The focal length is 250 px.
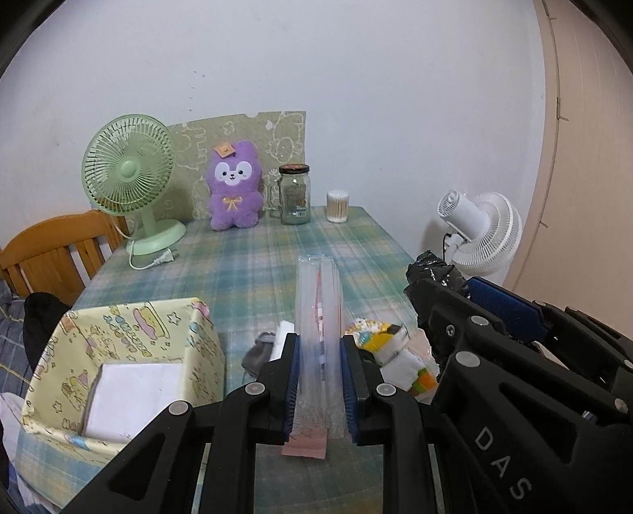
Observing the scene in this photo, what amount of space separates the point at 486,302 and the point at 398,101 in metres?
0.708

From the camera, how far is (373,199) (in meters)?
0.750

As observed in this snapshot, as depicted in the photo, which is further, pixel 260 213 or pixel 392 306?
pixel 260 213

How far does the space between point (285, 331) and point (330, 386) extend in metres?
0.138

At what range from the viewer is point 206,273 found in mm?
429

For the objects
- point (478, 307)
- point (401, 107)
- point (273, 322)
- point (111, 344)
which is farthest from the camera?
point (401, 107)

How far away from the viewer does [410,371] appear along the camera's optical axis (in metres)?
0.215

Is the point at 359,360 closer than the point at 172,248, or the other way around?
the point at 359,360

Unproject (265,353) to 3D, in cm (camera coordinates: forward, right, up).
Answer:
(24.2, -5.3, -9.9)

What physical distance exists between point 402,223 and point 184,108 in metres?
0.753

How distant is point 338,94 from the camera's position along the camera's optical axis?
1.881 ft

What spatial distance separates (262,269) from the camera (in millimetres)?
439

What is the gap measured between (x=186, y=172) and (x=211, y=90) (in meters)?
0.233

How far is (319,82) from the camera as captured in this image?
548 millimetres

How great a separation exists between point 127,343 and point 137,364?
3.8 cm

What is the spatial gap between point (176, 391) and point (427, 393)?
0.268 meters

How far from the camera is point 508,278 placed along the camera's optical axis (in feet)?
3.353

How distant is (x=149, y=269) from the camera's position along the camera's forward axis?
1.436ft

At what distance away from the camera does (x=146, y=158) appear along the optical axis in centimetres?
38.8

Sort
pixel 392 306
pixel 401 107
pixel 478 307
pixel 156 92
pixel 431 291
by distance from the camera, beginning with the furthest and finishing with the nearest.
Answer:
pixel 401 107, pixel 156 92, pixel 392 306, pixel 431 291, pixel 478 307

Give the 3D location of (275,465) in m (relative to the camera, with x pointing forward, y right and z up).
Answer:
(0.163, -0.037, -0.184)

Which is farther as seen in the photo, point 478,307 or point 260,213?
point 260,213

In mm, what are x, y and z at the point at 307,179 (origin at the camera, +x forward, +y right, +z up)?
(569, -21, 182)
